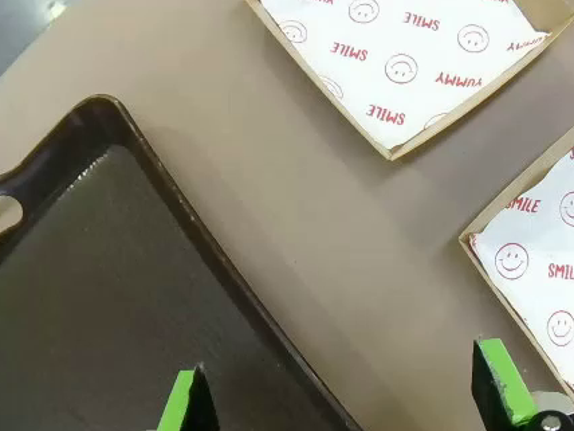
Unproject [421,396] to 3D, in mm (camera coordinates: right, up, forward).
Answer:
(66, -92, 226)

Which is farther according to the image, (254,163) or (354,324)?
(254,163)

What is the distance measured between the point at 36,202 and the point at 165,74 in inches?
4.64

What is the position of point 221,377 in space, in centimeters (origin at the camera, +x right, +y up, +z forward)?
(-3.5, -8.6, 24.7)

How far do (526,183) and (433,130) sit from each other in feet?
0.18

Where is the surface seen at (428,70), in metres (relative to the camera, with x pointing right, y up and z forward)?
(0.076, 0.078, 0.247)

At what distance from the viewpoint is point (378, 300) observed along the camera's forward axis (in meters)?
0.24

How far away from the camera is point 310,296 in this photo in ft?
0.81

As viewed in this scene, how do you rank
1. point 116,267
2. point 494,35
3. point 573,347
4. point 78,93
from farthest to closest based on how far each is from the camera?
point 78,93, point 116,267, point 494,35, point 573,347

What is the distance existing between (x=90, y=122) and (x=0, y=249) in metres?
0.11

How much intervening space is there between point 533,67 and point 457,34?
0.05 m

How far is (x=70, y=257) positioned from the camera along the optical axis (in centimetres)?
27.9

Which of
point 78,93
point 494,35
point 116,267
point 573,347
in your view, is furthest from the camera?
point 78,93

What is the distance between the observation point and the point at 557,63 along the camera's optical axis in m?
0.23

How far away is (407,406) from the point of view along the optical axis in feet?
0.74

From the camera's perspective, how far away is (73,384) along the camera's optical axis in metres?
0.27

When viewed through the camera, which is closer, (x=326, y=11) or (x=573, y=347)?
(x=573, y=347)

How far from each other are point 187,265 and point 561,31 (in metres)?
0.24

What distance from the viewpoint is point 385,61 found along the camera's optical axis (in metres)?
0.25

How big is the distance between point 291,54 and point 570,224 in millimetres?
173

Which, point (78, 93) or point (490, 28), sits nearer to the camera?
point (490, 28)

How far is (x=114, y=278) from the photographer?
0.883 feet

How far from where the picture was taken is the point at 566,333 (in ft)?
0.70
